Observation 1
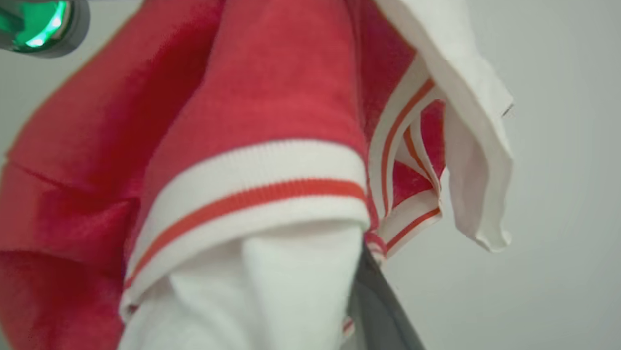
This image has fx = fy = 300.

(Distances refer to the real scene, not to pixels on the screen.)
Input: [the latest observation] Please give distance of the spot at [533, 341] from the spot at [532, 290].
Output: Best guess: 9.8 centimetres.
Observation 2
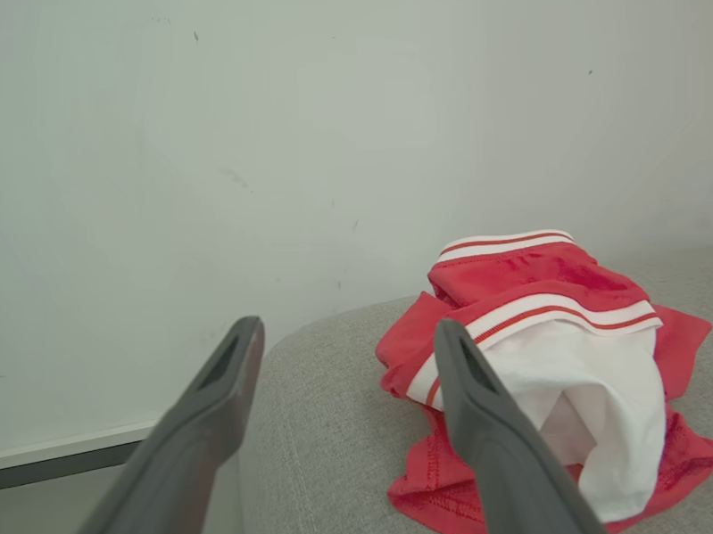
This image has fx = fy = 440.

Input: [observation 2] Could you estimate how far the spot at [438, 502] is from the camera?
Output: 20.2 centimetres or so.
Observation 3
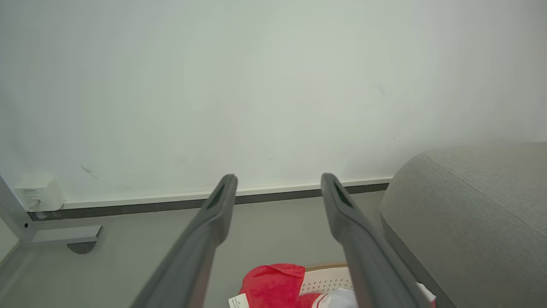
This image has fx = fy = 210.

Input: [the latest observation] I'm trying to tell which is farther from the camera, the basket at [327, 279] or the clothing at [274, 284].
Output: I think the basket.
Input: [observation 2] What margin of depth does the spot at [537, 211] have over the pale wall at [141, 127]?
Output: About 19.8 centimetres.
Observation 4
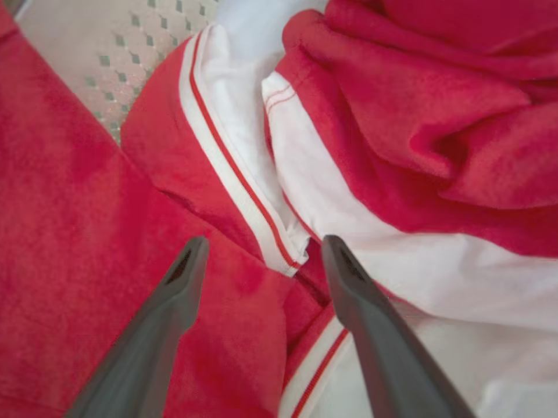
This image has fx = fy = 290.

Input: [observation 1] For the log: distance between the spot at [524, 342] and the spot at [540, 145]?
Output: Roughly 36.1 centimetres.
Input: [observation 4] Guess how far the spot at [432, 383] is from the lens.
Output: It's roughly 5.4 centimetres from the lens.
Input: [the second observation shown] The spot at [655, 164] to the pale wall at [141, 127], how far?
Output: The distance is about 79.1 centimetres.
